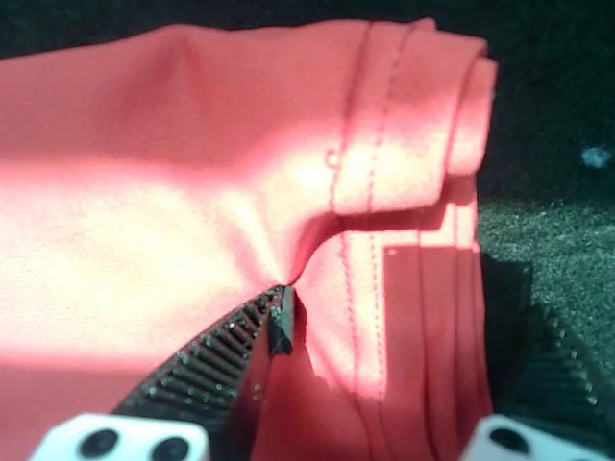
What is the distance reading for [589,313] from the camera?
0.121 meters

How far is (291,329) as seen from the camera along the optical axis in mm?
121

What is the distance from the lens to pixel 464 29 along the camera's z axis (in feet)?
0.346

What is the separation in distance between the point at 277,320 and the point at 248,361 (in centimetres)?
2.2

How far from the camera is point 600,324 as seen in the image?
0.398 feet

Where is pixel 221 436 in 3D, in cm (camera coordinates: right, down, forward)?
(-1.5, 3.8, 7.9)

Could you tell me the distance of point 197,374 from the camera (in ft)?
0.303

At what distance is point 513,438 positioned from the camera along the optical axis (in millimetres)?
73

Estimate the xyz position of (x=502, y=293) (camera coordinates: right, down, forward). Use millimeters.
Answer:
(55, 19, 122)

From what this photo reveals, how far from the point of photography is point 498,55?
0.105m

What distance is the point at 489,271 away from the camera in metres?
0.121

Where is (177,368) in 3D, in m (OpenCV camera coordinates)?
(-0.027, 0.031, 0.093)

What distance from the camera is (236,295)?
12.6 cm
